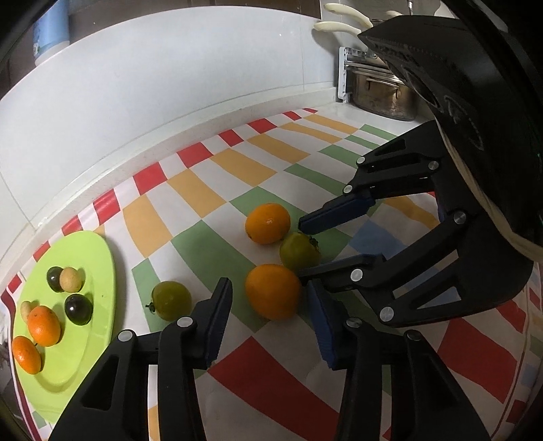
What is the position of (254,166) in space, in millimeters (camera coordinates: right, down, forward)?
(-19, -79, 250)

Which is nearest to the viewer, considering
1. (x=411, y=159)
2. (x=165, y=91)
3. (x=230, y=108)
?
(x=411, y=159)

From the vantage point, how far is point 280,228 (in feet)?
0.511

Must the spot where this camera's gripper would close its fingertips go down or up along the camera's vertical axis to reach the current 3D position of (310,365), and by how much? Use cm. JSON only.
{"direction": "down", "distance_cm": 4.5}

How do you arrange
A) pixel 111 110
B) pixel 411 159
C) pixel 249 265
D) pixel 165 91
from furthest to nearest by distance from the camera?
pixel 165 91 → pixel 111 110 → pixel 249 265 → pixel 411 159

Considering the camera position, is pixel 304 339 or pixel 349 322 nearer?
pixel 349 322

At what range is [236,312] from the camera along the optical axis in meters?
0.129

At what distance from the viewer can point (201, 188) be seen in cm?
22.8

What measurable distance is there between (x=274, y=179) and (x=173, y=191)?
0.122 metres

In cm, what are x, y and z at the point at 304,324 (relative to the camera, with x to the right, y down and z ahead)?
(2.2, 5.9, 12.1)

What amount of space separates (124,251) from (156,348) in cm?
15.1

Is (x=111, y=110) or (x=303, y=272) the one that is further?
(x=111, y=110)

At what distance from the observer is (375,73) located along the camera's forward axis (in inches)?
13.11

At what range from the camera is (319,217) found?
14.4cm

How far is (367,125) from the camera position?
1.065 ft

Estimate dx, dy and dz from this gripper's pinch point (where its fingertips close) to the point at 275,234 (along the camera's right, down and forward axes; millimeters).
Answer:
(5, -31, 25)

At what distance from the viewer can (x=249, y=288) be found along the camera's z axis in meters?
0.119

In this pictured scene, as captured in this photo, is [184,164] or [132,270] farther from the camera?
[184,164]

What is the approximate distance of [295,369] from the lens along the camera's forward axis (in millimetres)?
102

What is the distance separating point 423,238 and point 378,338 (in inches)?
1.97

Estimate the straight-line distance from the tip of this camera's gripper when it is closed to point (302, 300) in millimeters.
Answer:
25

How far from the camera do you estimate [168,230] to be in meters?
0.186

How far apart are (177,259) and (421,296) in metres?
0.170

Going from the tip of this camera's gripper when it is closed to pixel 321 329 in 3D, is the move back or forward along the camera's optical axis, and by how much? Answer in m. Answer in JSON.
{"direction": "back", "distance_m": 0.049}

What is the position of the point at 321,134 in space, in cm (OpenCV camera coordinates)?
(8.6, -15.7, 31.1)

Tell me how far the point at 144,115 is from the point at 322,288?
0.991ft

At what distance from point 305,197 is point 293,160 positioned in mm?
76
